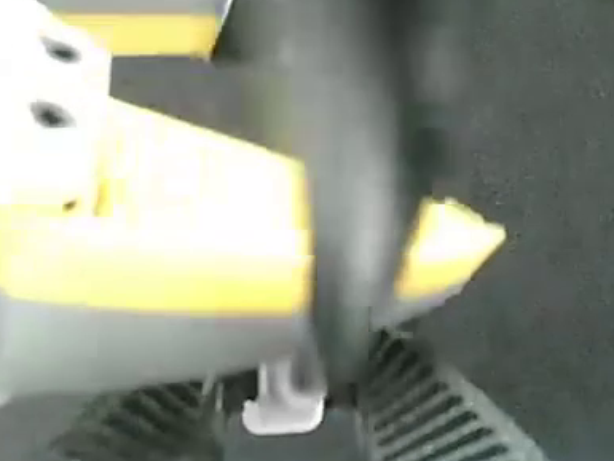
### how far is pixel (597, 15) from pixel (247, 99) in real life
Report lengths in cm.
14.3

### Checking: how far is pixel (196, 391) from pixel (351, 283), in cm?
2.9

### Q: distance between pixel (499, 80) and pixel (240, 58), in cm?
16.1

